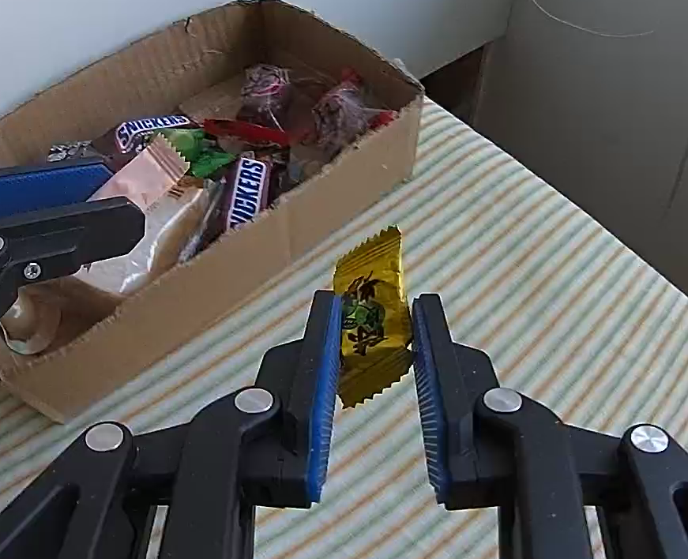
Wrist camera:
### Distance from camera: which is greater, the point at [97, 177] or the point at [539, 194]?
the point at [539, 194]

### closest to cam between the point at [362, 527] and the point at [373, 54]?
the point at [362, 527]

### How far away does the point at [644, 399] sit from the point where this was shot?
8.3 in

